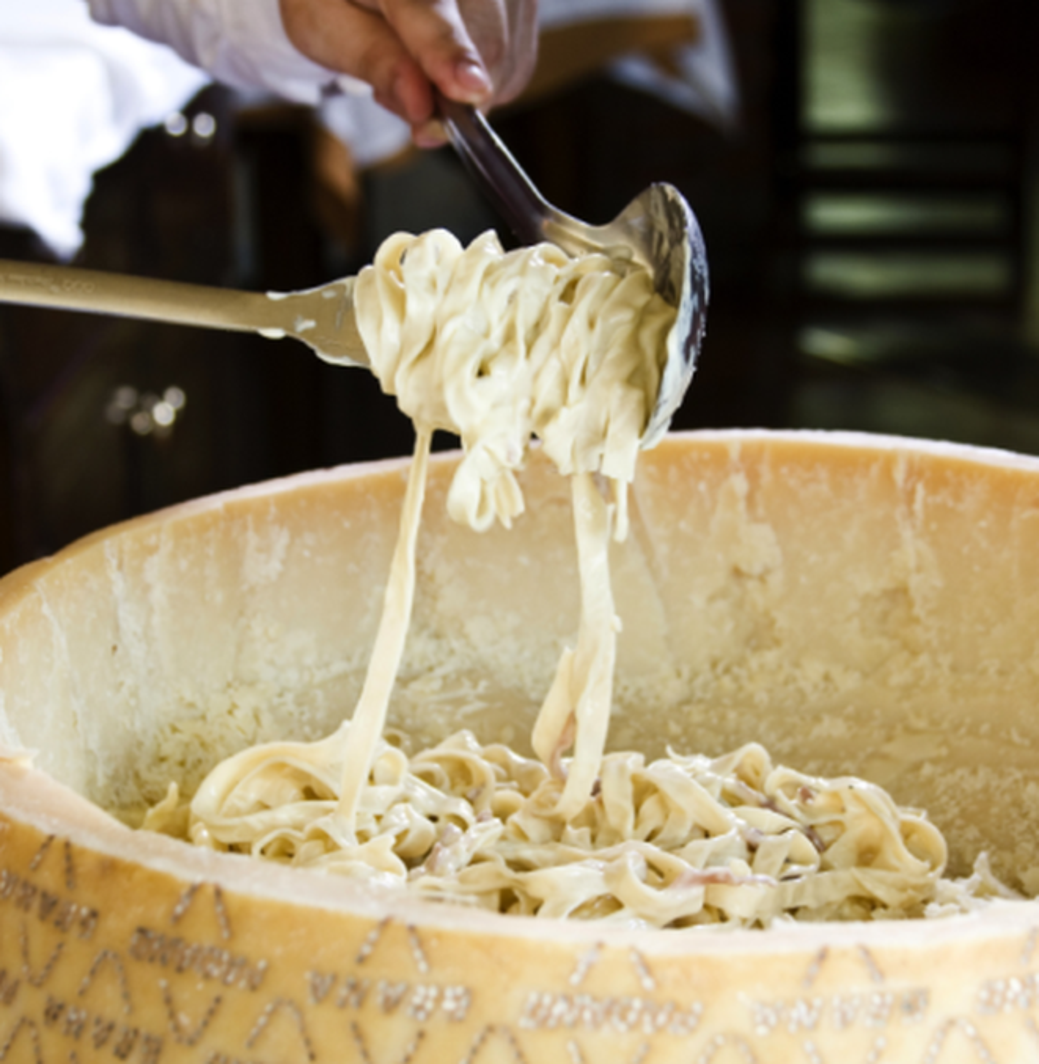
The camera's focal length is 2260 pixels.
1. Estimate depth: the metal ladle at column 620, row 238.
Somewhere near 81.7 cm.
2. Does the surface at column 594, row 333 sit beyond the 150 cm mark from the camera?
No
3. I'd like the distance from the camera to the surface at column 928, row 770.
Roughly 90.2 cm.
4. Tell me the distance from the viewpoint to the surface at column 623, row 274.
I'd estimate 80.9 cm.
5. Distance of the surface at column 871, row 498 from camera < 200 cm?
Yes
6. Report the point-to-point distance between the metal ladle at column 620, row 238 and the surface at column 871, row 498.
It's about 16.5 cm.
